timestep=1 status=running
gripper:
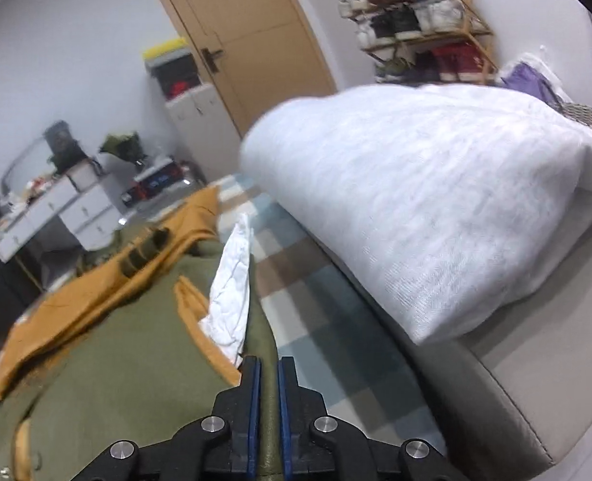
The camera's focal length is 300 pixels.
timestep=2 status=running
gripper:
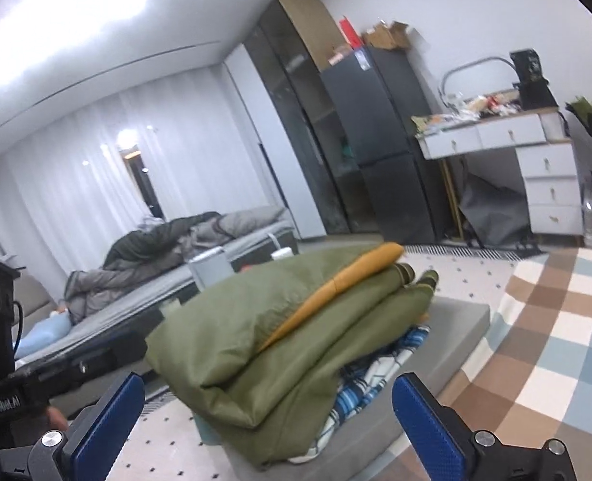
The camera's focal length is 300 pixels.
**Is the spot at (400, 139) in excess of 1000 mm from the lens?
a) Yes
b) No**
a

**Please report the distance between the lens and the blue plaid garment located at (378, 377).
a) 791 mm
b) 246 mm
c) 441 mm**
b

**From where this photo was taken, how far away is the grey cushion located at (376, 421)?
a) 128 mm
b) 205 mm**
b

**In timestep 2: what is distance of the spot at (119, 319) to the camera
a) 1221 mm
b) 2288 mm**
a

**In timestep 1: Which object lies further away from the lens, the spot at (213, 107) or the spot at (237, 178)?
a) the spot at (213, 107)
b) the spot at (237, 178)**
a

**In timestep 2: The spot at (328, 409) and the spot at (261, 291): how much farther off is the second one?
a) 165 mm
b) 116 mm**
b

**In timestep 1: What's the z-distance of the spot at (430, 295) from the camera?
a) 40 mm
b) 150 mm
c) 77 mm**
c

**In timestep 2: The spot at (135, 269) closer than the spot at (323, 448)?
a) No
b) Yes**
a

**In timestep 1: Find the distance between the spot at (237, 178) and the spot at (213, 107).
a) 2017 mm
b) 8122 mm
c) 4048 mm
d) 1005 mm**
d

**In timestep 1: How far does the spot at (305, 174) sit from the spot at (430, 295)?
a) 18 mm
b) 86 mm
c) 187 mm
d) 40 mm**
b

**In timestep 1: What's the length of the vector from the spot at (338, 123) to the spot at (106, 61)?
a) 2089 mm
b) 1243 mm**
a

